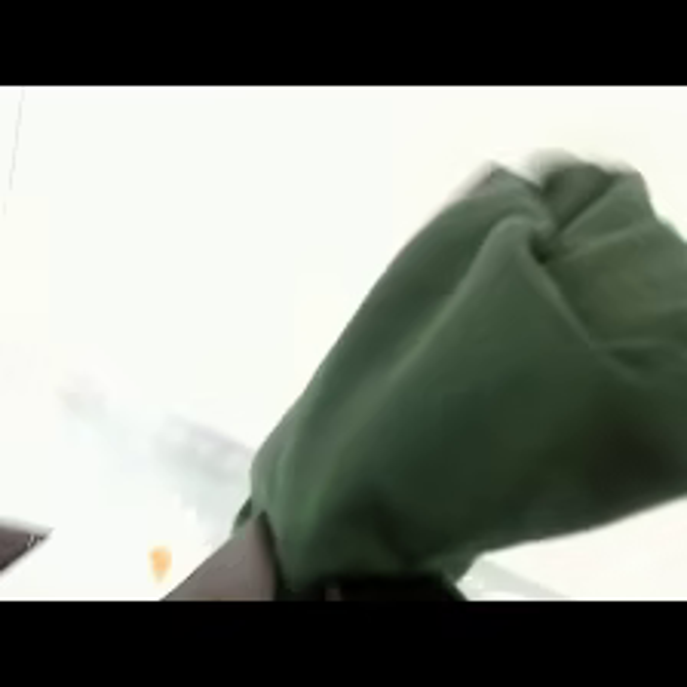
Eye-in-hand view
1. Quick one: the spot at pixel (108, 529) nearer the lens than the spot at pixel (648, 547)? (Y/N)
N.
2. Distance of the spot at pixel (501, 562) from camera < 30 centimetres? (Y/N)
N.
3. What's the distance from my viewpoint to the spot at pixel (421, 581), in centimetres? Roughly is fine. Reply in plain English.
Looks like 14 centimetres.
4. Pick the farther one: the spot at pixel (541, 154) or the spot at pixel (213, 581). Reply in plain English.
The spot at pixel (541, 154) is more distant.
